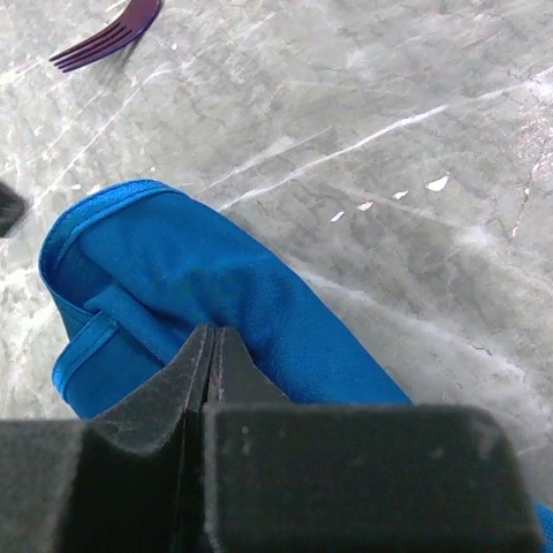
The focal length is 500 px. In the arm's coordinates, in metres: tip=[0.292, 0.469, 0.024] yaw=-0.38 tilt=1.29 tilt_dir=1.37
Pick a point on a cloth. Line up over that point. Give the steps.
Cloth: pixel (152, 270)
Where the gripper would land: (241, 344)
Gap right in the image ≈ -0.017 m
Gap up in the image ≈ 0.020 m
Image right, in the arm's axes = (cos(yaw), sin(yaw)) = (cos(-0.38), sin(-0.38)) = (0.929, -0.371)
Image up, in the arm's axes = (-sin(yaw), cos(yaw)) = (0.371, 0.929)
Move = gap right × image right + gap up × image up = -0.017 × (0.929, -0.371) + 0.020 × (0.371, 0.929) = (-0.008, 0.025) m
Goal = tip + move = (0.292, 0.469) + (-0.008, 0.025) = (0.284, 0.494) m
Distance to move = √((-0.008)² + 0.025²) = 0.026 m
Lined up before the move (within 0.02 m)? 0.026 ≥ 0.02, so no
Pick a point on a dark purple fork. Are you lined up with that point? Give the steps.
Dark purple fork: pixel (105, 39)
Where the gripper would land: (241, 344)
Gap right in the image ≈ -0.068 m
Gap up in the image ≈ 0.153 m
Image right, in the arm's axes = (cos(yaw), sin(yaw)) = (cos(-0.38), sin(-0.38)) = (0.929, -0.371)
Image up, in the arm's axes = (-sin(yaw), cos(yaw)) = (0.371, 0.929)
Move = gap right × image right + gap up × image up = -0.068 × (0.929, -0.371) + 0.153 × (0.371, 0.929) = (-0.006, 0.167) m
Goal = tip + move = (0.292, 0.469) + (-0.006, 0.167) = (0.286, 0.636) m
Distance to move = √((-0.006)² + 0.167²) = 0.167 m
Lined up (within 0.02 m)? 0.167 ≥ 0.02, so no
